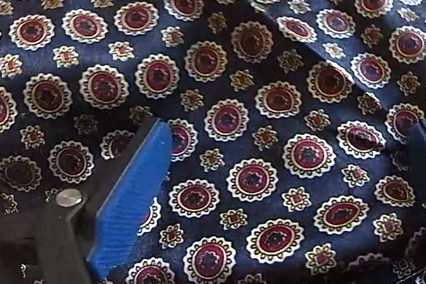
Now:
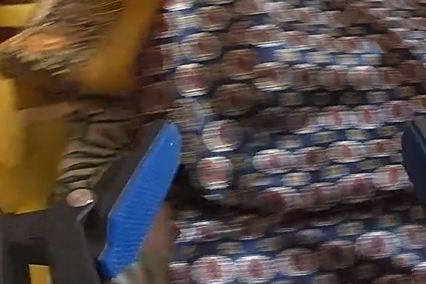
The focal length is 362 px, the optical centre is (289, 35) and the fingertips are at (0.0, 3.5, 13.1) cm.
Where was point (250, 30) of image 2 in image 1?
out of view
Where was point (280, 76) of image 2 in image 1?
[9, 104]
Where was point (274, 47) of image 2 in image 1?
out of view
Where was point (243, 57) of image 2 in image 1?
out of view
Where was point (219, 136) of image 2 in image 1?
out of view
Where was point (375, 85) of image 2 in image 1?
[177, 84]
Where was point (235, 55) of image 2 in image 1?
out of view
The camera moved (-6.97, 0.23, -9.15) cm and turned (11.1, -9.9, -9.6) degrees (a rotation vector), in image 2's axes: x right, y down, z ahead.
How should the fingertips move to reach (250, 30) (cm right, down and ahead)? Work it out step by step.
Match in image 1: out of view, so can't triangulate
Estimated depth ≈ 20.4 cm
Right of the camera = (x - centre x) × depth / focal length = (250 - 289) × 20.4 / 362 = -2.2 cm
Down from the camera = (y - centre y) × depth / focal length = (30 - 35) × 20.4 / 362 = -0.3 cm
From the fingertips = (right, down, depth) - fingertips = (-2.2, -0.3, 20.4) - (0.0, 3.5, 13.1) = (-2.2, -3.8, 7.3) cm
Between the fingers? no
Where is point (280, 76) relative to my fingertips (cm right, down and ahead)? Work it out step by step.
Match in image 1: (9, 104)
Lens distortion: too large to triangulate
Estimated depth ≈ 19.2 cm
Right of the camera = (x - centre x) × depth / focal length = (280 - 289) × 19.2 / 362 = -0.5 cm
Down from the camera = (y - centre y) × depth / focal length = (76 - 35) × 19.2 / 362 = 2.2 cm
From the fingertips = (right, down, depth) - fingertips = (-0.5, 2.2, 19.2) - (0.0, 3.5, 13.1) = (-0.5, -1.3, 6.1) cm
Between the fingers? no
